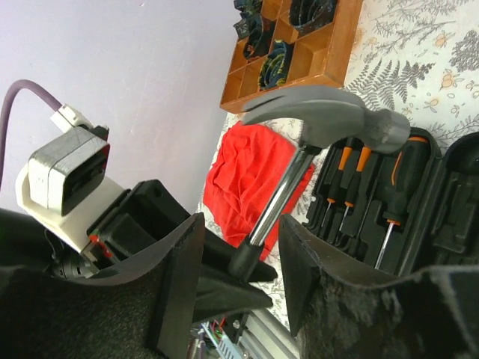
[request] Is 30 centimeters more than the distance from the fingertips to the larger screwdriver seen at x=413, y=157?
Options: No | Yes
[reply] Yes
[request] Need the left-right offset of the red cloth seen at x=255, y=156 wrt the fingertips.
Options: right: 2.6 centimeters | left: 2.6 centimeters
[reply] right: 2.6 centimeters
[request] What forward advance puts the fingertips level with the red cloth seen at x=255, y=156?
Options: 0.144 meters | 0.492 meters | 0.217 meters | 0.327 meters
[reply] 0.327 meters
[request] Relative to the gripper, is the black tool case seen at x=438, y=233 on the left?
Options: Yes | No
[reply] No
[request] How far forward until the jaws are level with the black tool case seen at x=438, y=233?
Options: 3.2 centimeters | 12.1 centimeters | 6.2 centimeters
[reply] 6.2 centimeters
